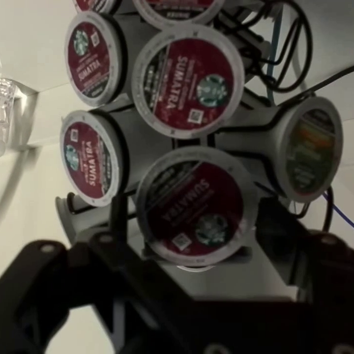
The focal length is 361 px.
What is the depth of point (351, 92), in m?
0.680
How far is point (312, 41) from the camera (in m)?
0.552
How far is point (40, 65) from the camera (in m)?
0.596
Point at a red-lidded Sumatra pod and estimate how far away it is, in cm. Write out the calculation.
Location: (194, 202)
Edge pixels: (136, 206), (257, 206)
Span in pixels = 257 − 136 = 121 px
Physical span ≈ 4.9 cm
Distance from the camera = focal length × physical span ÷ span in pixels = 361 × 4.9 ÷ 121 = 14.6 cm
